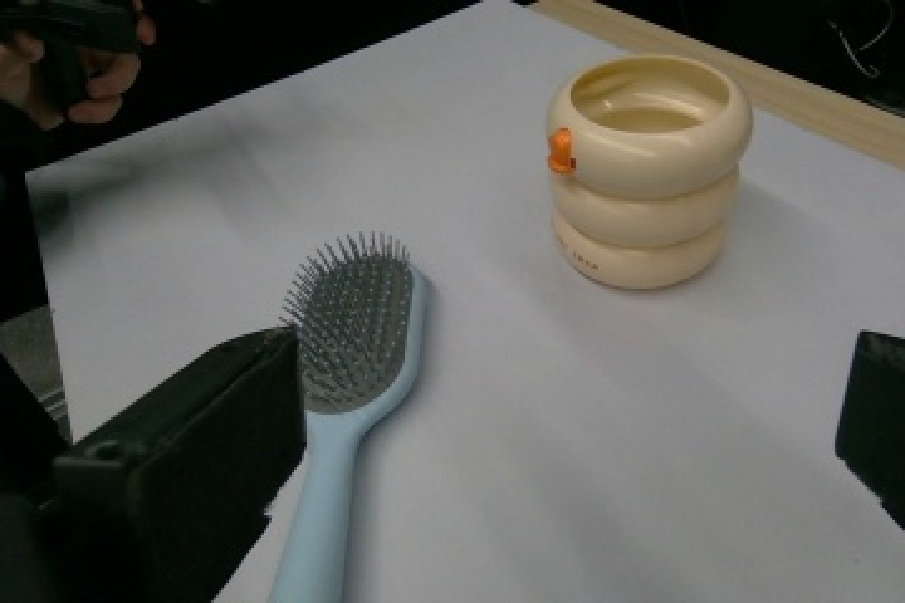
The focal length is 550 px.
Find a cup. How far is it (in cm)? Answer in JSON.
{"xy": [644, 172], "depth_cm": 25.1}
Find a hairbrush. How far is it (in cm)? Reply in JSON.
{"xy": [348, 378], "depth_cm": 26.7}
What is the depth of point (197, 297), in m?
0.350
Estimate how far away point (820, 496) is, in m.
0.230
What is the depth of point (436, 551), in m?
0.233
